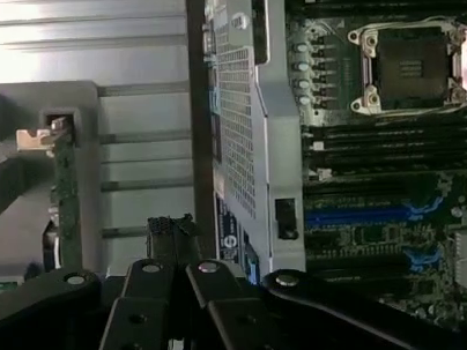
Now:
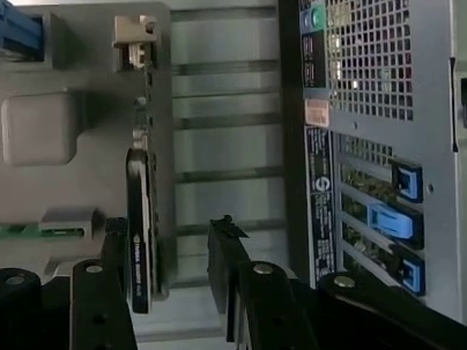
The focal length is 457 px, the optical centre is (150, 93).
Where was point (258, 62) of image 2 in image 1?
[180, 132]
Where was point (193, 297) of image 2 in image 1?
hidden
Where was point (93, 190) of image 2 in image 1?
[30, 244]
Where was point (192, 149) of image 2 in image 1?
[119, 208]
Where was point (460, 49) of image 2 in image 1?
[273, 177]
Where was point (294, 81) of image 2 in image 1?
[204, 152]
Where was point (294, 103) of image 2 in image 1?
[204, 171]
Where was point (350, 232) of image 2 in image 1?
hidden
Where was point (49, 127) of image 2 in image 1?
out of view
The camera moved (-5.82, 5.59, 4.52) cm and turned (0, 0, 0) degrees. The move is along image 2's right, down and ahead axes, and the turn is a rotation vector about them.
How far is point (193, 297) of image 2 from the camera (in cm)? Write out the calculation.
In image 1: hidden, so can't triangulate
Estimated depth: about 34.1 cm
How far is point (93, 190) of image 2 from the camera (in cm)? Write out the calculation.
In image 1: (30, 244)
Lens distortion: small
With the camera's turn undone = (30, 244) rotated by (0, 0, 0) degrees = (30, 244)
Disparity in x = 30 - 93 = -63 px
Pixels from centre = 30 - 150 = -120 px
Depth = (focal length * move right - pixels from centre * move ahead) / disparity = (457 * (-5.82) - (-120) * 4.52) / (-63) = (-2659.74 - (-542.4)) / (-63) = -2117.34 / (-63) = 33.6 cm
